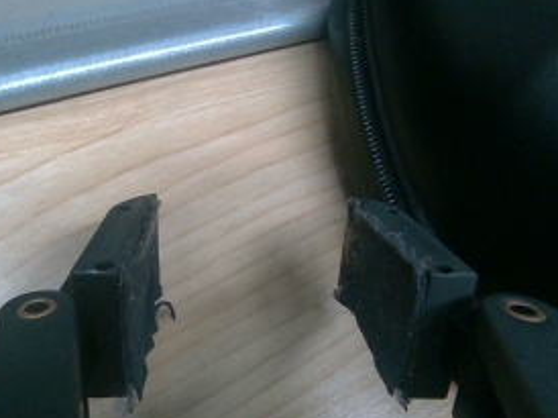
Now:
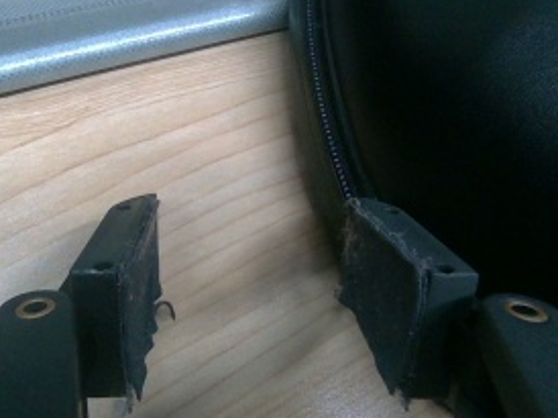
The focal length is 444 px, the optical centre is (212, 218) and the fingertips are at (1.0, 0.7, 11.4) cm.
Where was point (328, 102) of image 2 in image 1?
[375, 112]
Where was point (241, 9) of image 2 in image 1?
[283, 18]
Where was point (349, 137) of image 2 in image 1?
[392, 146]
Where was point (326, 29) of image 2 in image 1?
[373, 40]
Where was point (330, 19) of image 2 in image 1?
[377, 30]
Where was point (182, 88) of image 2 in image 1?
[225, 96]
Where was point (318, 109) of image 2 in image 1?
[361, 116]
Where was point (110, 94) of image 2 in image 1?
[157, 101]
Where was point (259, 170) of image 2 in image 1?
[303, 177]
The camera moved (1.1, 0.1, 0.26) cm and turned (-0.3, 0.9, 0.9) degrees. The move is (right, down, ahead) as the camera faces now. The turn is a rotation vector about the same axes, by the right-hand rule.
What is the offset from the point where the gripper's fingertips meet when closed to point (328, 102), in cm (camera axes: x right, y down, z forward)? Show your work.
In image 1: (375, 112)
Lens distortion: small
With the camera's turn undone = (375, 112) rotated by (0.3, -0.9, -0.9) degrees = (366, 108)
Disparity in x = 366 - 328 = 38 px
Pixels from centre = 366 - 212 = 154 px
Depth = (focal length × move right - pixels from centre × move ahead) / disparity = (444 × 1.1 - 154 × 0.26) / 38 = (488.4 - 40.04) / 38 = 448.36 / 38 = 11.8 cm
Right of the camera = (x - centre x) × depth / focal length = (328 - 212) × 11.8 / 444 = 3.1 cm
Down from the camera = (y - centre y) × depth / focal length = (102 - 218) × 11.8 / 444 = -3.1 cm
Offset = (right, down, depth) - fingertips = (3.1, -3.1, 11.8) - (1.0, 0.7, 11.4) = (2.1, -3.8, 0.4) cm
Between the fingers? no
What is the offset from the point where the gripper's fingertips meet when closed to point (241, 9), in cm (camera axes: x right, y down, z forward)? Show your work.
In image 1: (283, 18)
Lens distortion: small
With the camera's turn undone = (283, 18) rotated by (0.3, -0.9, -0.9) degrees = (273, 15)
Disparity in x = 273 - 241 = 32 px
Pixels from centre = 273 - 212 = 61 px
Depth = (focal length × move right - pixels from centre × move ahead) / disparity = (444 × 1.1 - 61 × 0.26) / 32 = (488.4 - 15.86) / 32 = 472.54 / 32 = 14.8 cm
Right of the camera = (x - centre x) × depth / focal length = (241 - 212) × 14.8 / 444 = 1.0 cm
Down from the camera = (y - centre y) × depth / focal length = (9 - 218) × 14.8 / 444 = -7.0 cm
Offset = (right, down, depth) - fingertips = (1.0, -7.0, 14.8) - (1.0, 0.7, 11.4) = (0.0, -7.7, 3.4) cm
Between the fingers? no
